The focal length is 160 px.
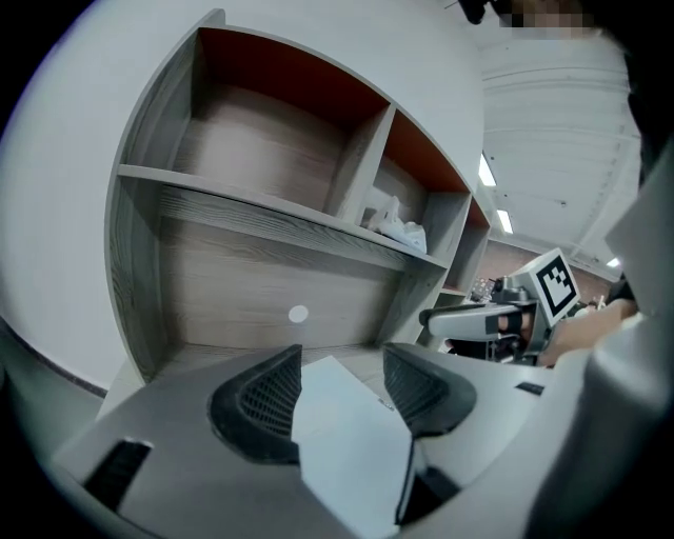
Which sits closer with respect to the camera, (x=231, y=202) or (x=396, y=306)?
(x=231, y=202)

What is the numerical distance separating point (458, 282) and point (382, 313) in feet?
1.106

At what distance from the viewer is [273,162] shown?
0.246m

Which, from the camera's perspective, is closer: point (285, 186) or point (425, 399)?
point (425, 399)

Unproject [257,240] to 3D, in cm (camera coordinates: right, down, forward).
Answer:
(-15.5, -5.5, 27.9)

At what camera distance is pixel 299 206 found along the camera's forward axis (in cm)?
17.2

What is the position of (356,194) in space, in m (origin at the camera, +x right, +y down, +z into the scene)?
(0.025, -0.109, 0.217)

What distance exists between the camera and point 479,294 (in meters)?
1.987

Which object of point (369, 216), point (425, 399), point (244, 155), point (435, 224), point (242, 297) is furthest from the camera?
point (435, 224)

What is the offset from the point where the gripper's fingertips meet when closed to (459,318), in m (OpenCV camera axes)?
(0.108, -0.006, 0.019)

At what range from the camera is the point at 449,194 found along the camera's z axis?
0.376 metres

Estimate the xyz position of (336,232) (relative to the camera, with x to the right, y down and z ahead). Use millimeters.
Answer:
(-6, -77, 324)

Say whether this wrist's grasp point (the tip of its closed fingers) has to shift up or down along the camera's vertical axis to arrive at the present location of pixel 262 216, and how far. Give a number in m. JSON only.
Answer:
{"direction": "up", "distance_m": 0.147}

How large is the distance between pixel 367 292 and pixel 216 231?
1.267 ft

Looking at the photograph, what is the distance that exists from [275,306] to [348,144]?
1.240ft

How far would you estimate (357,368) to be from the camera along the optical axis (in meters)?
0.399

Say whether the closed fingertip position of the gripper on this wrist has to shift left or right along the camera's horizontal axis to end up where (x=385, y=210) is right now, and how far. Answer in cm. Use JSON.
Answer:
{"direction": "right", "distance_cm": 8.4}

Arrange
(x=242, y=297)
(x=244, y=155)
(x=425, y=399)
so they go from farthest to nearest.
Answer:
(x=242, y=297), (x=244, y=155), (x=425, y=399)

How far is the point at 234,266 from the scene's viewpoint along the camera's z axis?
0.900 feet

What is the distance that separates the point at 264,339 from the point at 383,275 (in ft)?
1.189

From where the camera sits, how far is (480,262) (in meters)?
0.482

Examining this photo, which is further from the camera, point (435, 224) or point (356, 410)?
point (435, 224)

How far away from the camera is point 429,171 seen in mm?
322

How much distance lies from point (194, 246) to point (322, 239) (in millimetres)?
247

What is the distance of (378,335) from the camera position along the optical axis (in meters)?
0.529

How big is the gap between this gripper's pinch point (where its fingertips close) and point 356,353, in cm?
41.3

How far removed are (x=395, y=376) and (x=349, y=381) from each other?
10.38 inches
